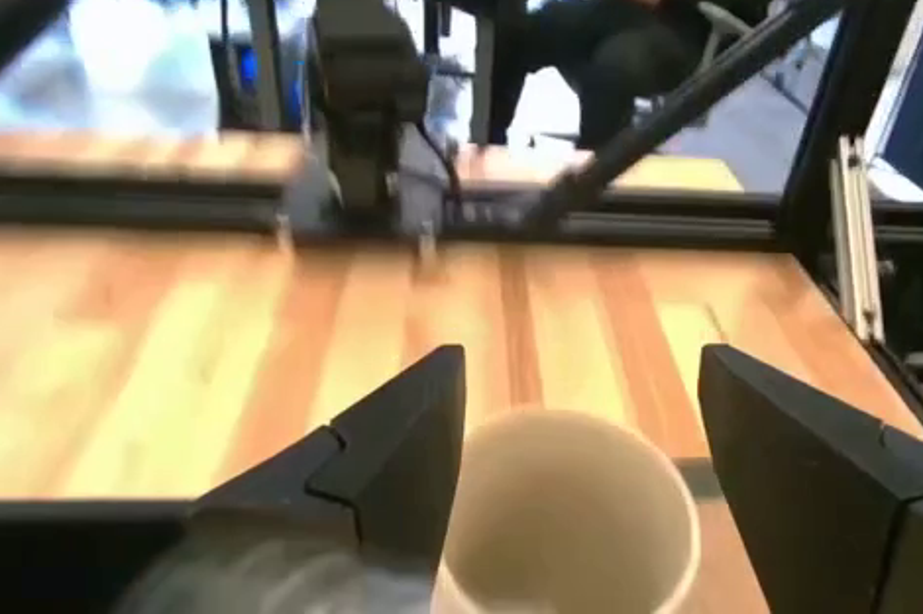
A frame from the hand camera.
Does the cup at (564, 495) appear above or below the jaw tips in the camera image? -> below
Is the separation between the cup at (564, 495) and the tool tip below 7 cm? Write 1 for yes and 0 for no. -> 0
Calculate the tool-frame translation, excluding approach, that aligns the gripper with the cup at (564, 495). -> right by 0.3 cm; down by 10.8 cm
